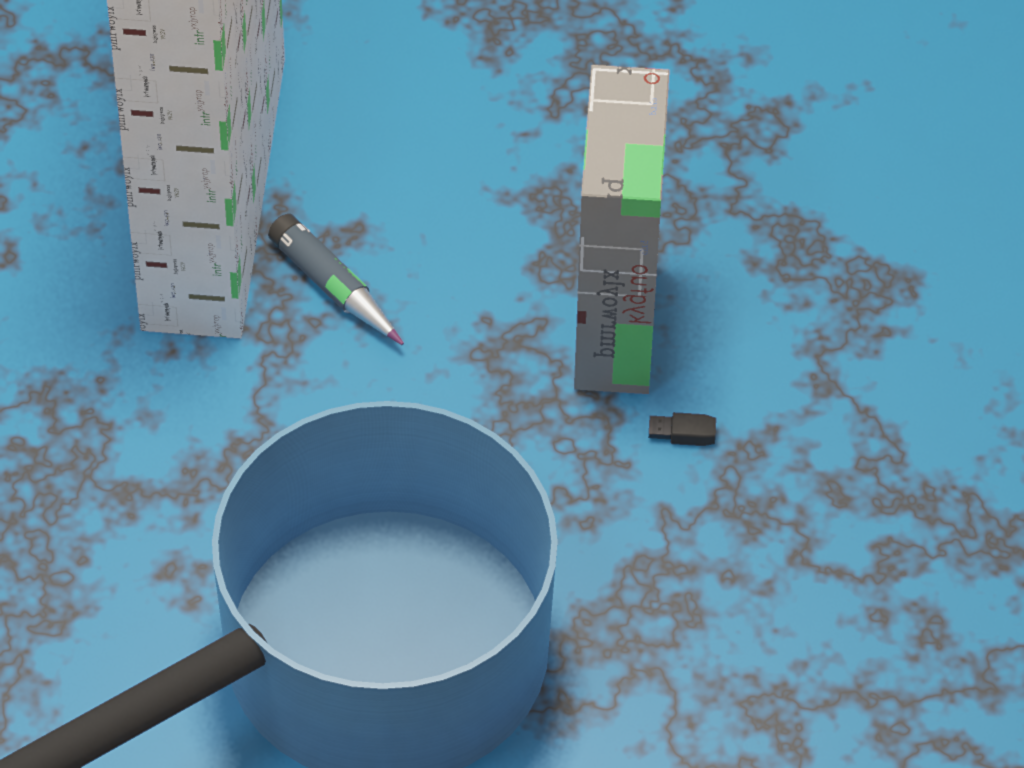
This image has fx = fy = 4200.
| est. distance the box at <620, 228> to the pot at <363, 596> | 0.2 m |
